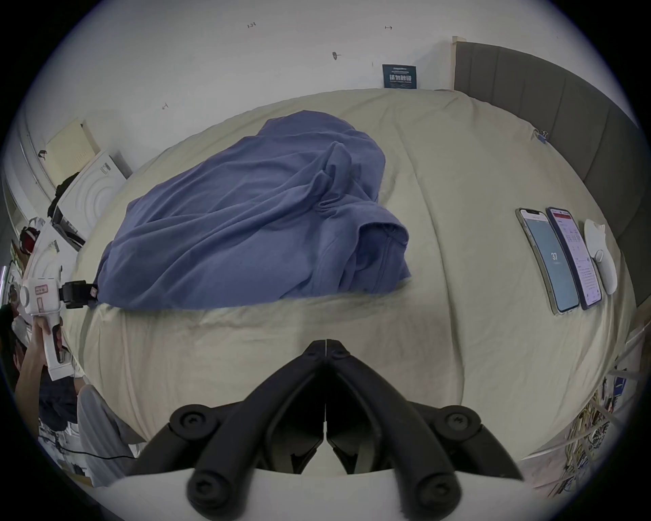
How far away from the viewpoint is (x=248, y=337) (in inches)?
5.86

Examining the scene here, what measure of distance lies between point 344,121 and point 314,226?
23.5cm

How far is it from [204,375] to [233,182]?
262 millimetres

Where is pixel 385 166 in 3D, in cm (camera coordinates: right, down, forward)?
(8.0, -12.6, 23.1)

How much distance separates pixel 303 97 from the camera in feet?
1.942

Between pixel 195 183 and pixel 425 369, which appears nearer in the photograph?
pixel 425 369

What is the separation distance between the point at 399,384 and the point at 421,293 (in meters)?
0.073

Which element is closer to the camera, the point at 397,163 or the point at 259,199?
the point at 259,199

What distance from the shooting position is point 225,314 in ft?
0.535

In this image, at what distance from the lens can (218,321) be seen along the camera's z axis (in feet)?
0.525

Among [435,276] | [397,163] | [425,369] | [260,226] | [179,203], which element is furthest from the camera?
[179,203]

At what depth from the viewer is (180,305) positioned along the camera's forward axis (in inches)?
6.65

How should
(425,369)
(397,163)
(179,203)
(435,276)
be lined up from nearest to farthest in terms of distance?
(425,369) → (435,276) → (397,163) → (179,203)

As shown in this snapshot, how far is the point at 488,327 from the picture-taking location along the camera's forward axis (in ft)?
0.382

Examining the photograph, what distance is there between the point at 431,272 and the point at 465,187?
0.145 metres

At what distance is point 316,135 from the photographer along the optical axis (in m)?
0.266

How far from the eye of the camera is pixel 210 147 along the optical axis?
432 millimetres

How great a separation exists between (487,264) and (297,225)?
0.631 feet

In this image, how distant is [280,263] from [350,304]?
0.225ft

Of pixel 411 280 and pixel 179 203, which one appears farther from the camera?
pixel 179 203

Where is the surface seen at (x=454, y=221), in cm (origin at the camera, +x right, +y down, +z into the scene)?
(13.8, -4.2, 17.3)

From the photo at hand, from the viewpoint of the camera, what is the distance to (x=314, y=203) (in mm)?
189

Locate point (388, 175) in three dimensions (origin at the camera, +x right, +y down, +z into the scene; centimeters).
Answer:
(8.0, -10.8, 22.1)
